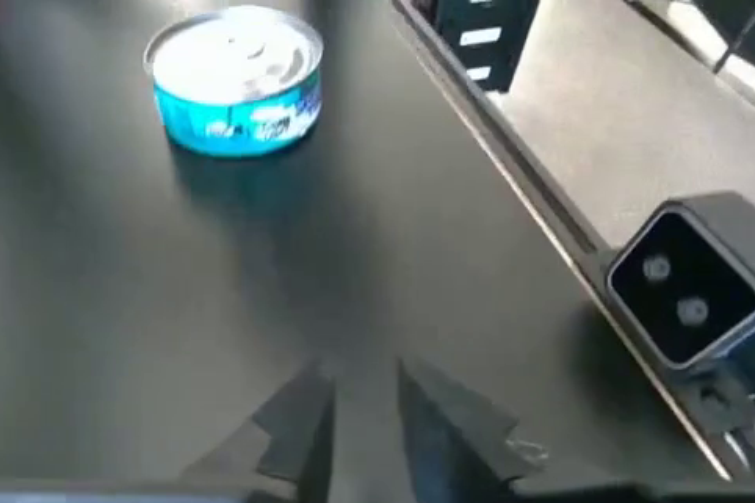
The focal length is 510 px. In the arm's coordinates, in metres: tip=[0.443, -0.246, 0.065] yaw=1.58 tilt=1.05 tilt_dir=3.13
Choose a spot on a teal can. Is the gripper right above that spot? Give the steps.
Teal can: at (234, 79)
Where the gripper would land: (346, 476)
Error right in the picture ≈ -0.048 m
Error up in the picture ≈ 0.167 m
Picture right, in the arm's axes = (cos(yaw), sin(yaw)) = (cos(1.58), sin(1.58)) = (-0.009, 1.000)
Picture up, in the arm's axes = (-sin(yaw), cos(yaw)) = (-1.000, -0.009)
Move = error right · picture right + error up · picture up = -0.048 · (-0.009, 1.000) + 0.167 · (-1.000, -0.009) = (-0.167, -0.050) m
Goal = tip + move = (0.443, -0.246) + (-0.167, -0.050) = (0.276, -0.296) m
Length of the move = √((-0.167)² + (-0.050)²) = 0.174 m
Lined up (within 0.02 m)? 0.174 ≥ 0.02, so no
